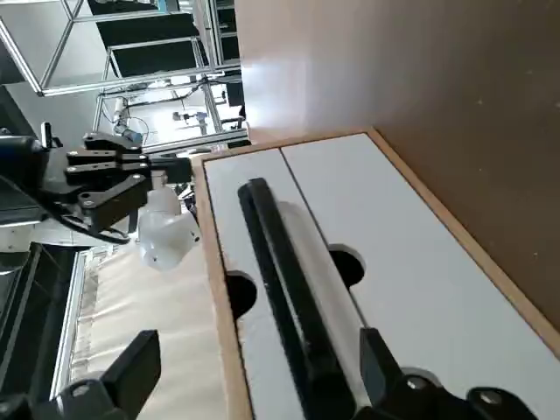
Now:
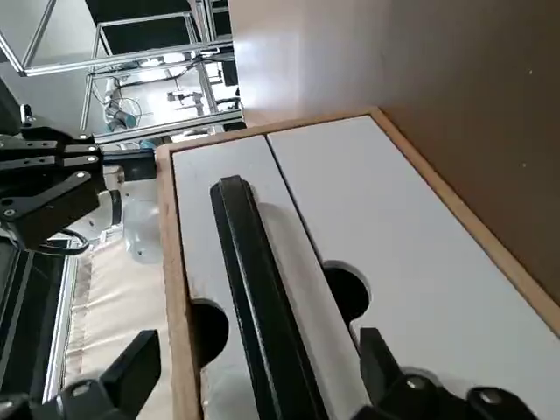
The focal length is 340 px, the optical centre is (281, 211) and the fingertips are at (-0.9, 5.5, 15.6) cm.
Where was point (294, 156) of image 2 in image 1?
[304, 166]
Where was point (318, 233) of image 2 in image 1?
[325, 225]
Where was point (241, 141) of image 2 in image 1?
[258, 153]
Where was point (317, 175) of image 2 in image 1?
[323, 181]
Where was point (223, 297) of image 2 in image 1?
[252, 271]
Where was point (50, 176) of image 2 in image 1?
[113, 178]
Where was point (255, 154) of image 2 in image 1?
[271, 163]
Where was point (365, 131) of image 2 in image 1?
[362, 147]
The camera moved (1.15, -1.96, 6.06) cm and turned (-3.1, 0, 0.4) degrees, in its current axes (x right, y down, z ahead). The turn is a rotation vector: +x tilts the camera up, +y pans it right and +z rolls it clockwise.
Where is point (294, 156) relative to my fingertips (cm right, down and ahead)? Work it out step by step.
Match in image 1: (304, 166)
Lens distortion: small, but the shift is too small to rely on once the turn is undone
Depth ~ 27.5 cm
Right of the camera = (x - centre x) * depth / focal length = (294 - 281) * 27.5 / 340 = 1.1 cm
Down from the camera = (y - centre y) * depth / focal length = (156 - 211) * 27.5 / 340 = -4.4 cm
Offset = (right, down, depth) - fingertips = (1.1, -4.4, 27.5) - (-0.9, 5.5, 15.6) = (2.0, -9.9, 11.9) cm
If I closed now, would that point be between the fingertips? no
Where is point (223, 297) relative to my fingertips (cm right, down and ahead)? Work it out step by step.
Match in image 1: (252, 271)
Lens distortion: small
With the camera's turn undone = (252, 271) rotated by (3.1, 0, -0.4) degrees = (253, 252)
Disparity in y = 252 - 297 = -45 px
Pixels from centre = 252 - 211 = 41 px
Depth = (focal length * move down - pixels from centre * move ahead) / disparity = (340 * (-1.96) - 41 * 6.06) / (-45) = (-666.4 - 248.46) / (-45) = -914.86 / (-45) = 20.3 cm
Right of the camera = (x - centre x) * depth / focal length = (223 - 281) * 20.3 / 340 = -3.5 cm
Down from the camera = (y - centre y) * depth / focal length = (297 - 211) * 20.3 / 340 = 5.1 cm
Offset = (right, down, depth) - fingertips = (-3.5, 5.1, 20.3) - (-0.9, 5.5, 15.6) = (-2.6, -0.4, 4.7) cm
If I closed now, would that point be between the fingertips? no
